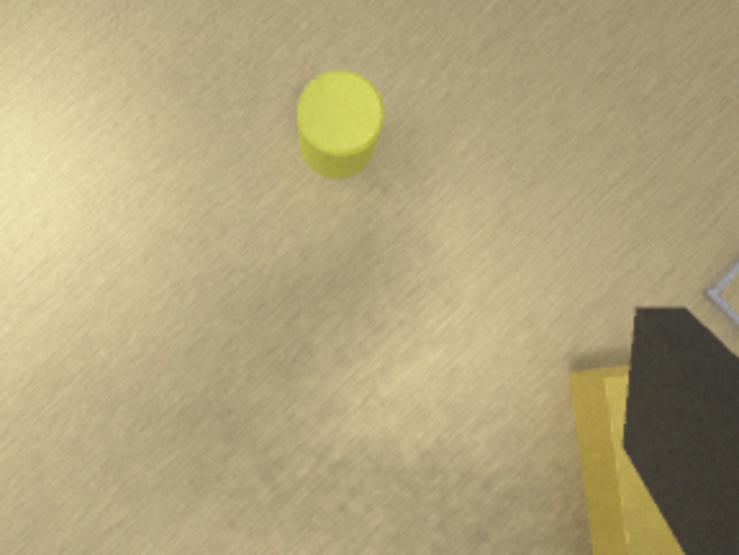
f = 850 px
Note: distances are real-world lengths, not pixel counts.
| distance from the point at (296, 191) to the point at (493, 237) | 8.2 centimeters |
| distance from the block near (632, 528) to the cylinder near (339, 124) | 17.3 centimeters |
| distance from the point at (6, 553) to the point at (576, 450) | 22.3 centimeters |
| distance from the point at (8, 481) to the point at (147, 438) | 5.4 centimeters |
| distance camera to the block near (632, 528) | 29.9 centimeters |
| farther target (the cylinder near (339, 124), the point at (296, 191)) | the point at (296, 191) |
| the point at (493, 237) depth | 34.6 centimeters |
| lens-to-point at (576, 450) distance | 34.3 centimeters |
